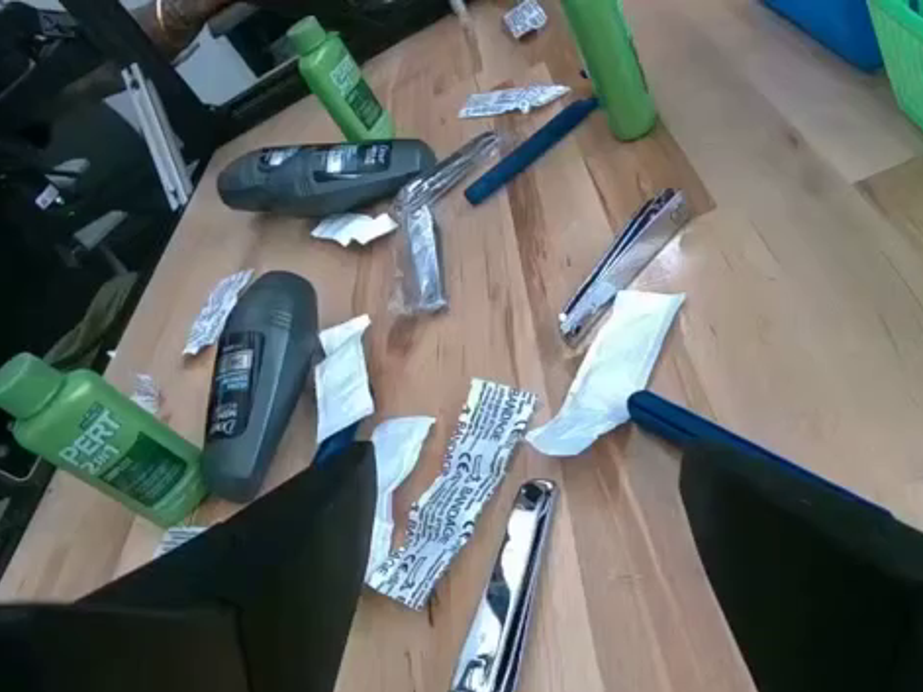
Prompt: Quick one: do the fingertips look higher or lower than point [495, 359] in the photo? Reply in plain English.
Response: In the photo, the fingertips appear lower than point [495, 359].

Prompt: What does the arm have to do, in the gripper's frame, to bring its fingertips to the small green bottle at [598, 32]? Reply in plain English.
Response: I'd say 4.3 cm right, 9.1 cm up and 22.5 cm forward.

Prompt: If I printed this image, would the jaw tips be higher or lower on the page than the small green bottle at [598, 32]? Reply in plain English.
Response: In the image, the jaw tips appear lower than the small green bottle at [598, 32].

